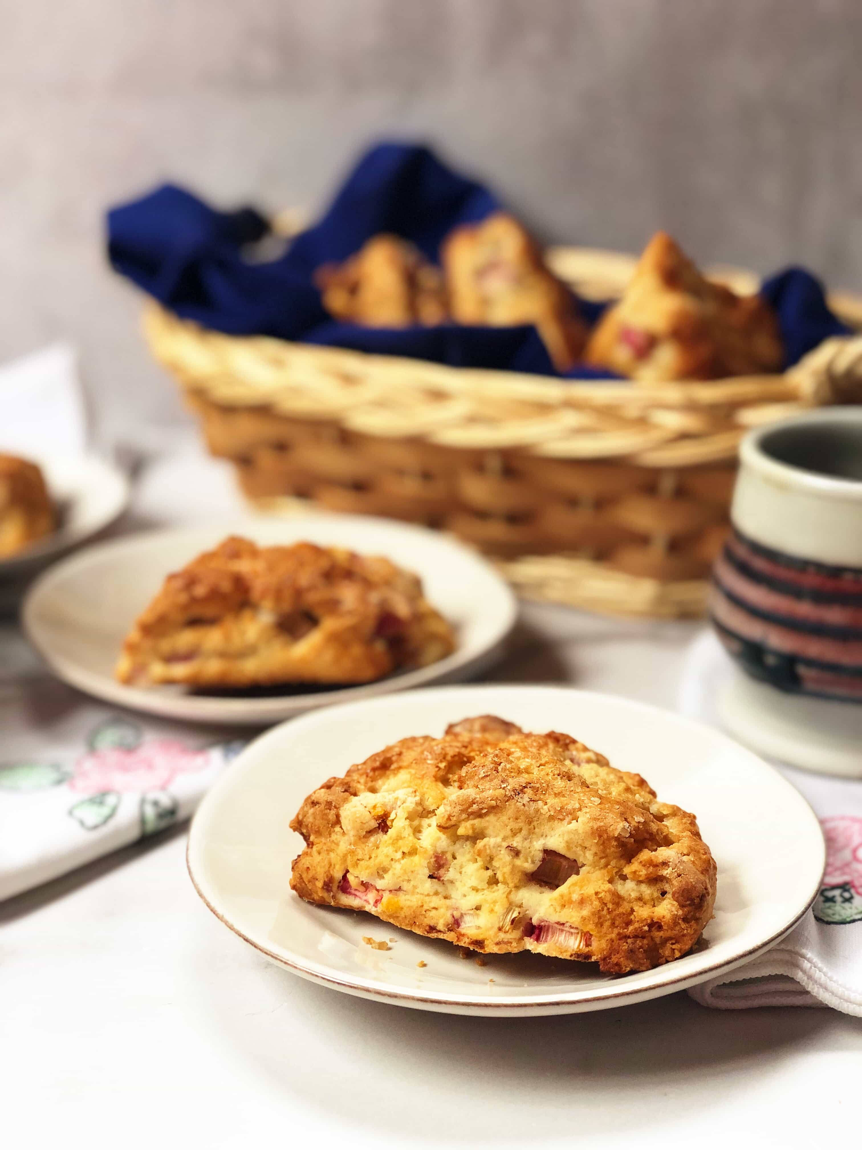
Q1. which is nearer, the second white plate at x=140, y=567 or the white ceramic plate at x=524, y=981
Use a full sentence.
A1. The nearer to the camera, of the second white plate at x=140, y=567 and the white ceramic plate at x=524, y=981, is the white ceramic plate.

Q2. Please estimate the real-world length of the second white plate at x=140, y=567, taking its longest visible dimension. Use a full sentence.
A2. The actual length of the second white plate at x=140, y=567 is close to 0.166 meters.

